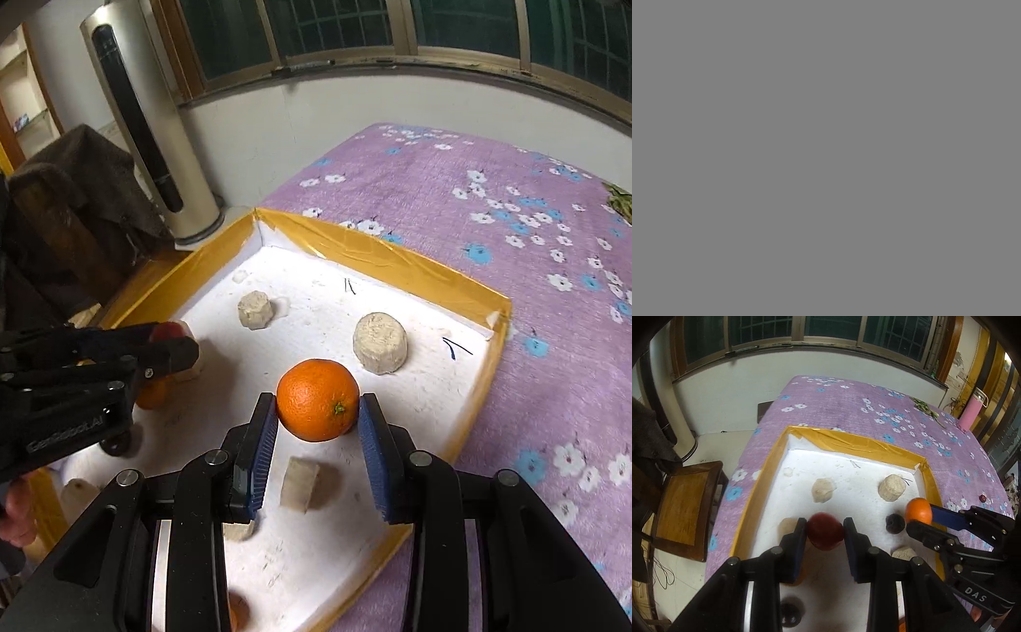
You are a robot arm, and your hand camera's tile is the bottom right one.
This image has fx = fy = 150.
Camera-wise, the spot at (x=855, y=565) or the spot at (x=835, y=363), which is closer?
spot at (x=855, y=565)

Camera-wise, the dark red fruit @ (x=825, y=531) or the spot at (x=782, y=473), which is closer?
dark red fruit @ (x=825, y=531)

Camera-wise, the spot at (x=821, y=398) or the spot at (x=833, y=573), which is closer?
spot at (x=833, y=573)

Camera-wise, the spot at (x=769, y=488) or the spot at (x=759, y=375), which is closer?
spot at (x=769, y=488)

